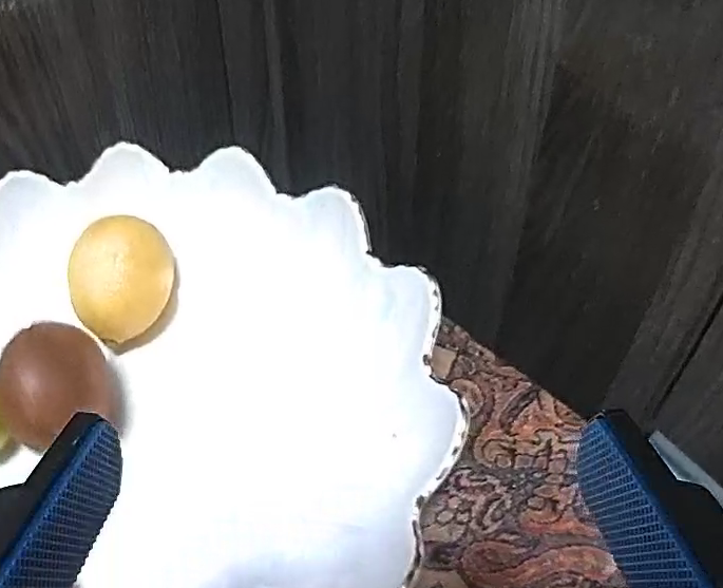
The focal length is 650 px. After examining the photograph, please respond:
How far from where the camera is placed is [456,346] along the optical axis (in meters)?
0.330

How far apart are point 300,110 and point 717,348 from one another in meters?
0.361

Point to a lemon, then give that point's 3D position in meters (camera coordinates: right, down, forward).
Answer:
[120, 279], at (-0.112, -0.006, 0.289)

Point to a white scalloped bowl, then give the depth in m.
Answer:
(298,525), 0.253 m

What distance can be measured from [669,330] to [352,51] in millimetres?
261

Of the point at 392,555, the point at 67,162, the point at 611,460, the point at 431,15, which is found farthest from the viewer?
the point at 67,162

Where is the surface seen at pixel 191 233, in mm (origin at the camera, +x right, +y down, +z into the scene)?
(-86, -30, 321)

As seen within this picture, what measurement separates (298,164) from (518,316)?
0.258 m

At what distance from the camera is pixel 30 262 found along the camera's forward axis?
31.0cm

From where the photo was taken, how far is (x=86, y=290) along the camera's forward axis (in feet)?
0.949

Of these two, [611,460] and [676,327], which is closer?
[611,460]

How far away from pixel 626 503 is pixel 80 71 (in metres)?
0.439

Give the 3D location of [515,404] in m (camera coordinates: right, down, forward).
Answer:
(0.074, 0.054, 0.307)

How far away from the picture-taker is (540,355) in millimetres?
386

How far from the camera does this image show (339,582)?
0.696 ft

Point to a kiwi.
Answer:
(52, 382)

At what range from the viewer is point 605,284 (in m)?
0.316

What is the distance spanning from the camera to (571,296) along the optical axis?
1.120 feet

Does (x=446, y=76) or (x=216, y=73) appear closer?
(x=446, y=76)

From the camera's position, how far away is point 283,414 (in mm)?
287
